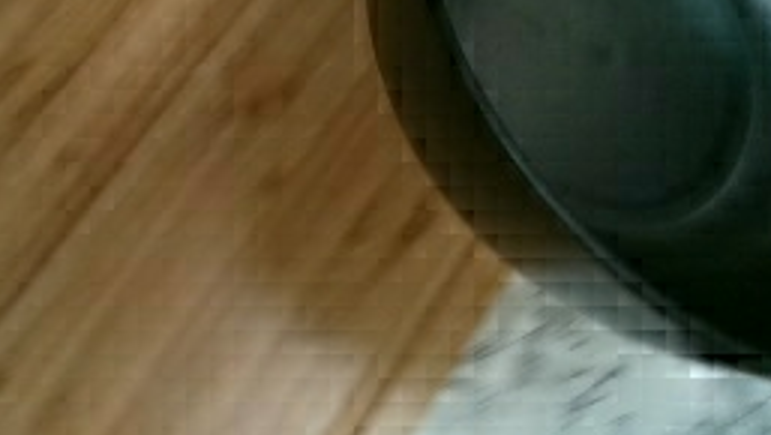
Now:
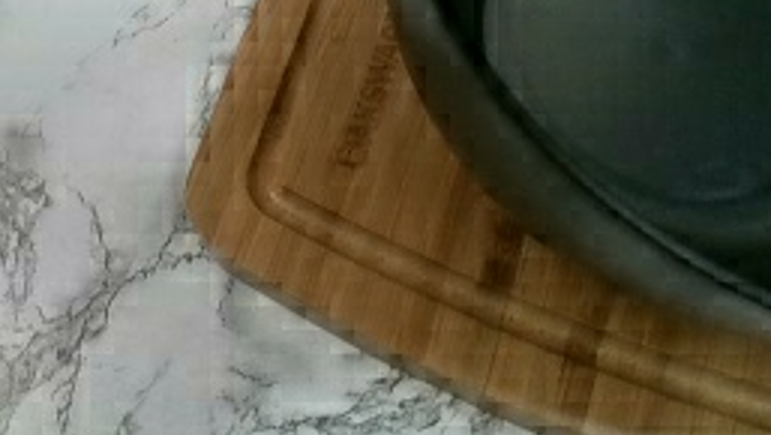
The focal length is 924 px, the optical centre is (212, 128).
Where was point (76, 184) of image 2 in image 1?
out of view
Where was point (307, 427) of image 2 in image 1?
out of view
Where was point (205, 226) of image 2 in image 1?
out of view
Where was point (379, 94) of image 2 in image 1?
out of view
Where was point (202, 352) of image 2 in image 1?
out of view
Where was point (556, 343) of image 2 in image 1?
out of view
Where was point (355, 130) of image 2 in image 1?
out of view
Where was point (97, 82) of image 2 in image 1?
out of view
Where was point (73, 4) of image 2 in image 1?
out of view
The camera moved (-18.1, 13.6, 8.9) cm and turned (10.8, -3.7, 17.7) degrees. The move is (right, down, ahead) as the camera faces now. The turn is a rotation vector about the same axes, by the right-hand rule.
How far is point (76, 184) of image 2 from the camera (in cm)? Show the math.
In image 1: out of view, so can't triangulate
Estimated depth ≈ 27.3 cm
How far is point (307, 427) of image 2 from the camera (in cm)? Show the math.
In image 1: out of view, so can't triangulate
Estimated depth ≈ 23.4 cm
